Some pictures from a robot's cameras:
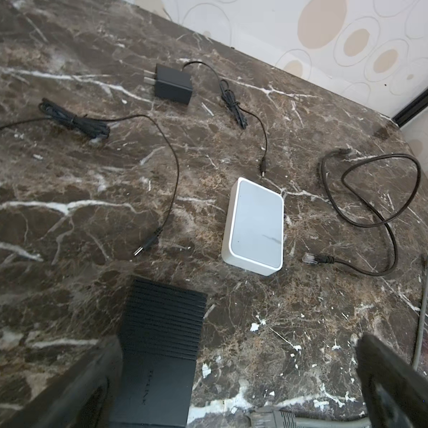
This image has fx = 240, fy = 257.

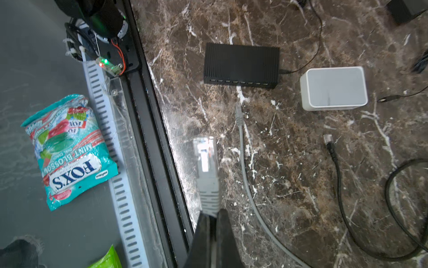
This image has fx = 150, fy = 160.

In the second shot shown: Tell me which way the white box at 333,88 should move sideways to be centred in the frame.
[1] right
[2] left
2
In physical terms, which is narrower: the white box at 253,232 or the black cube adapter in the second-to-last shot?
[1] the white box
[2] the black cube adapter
2
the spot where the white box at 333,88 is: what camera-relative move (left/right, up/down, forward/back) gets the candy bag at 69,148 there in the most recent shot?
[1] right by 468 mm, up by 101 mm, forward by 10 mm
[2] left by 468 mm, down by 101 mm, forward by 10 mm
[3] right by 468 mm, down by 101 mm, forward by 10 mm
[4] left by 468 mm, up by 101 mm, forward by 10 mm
1
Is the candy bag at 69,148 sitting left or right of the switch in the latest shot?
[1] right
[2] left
2
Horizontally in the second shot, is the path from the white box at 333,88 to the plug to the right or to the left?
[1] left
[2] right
1
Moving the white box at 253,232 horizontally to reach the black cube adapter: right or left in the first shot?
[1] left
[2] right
1
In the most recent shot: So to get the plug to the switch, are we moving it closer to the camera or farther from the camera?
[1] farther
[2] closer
1
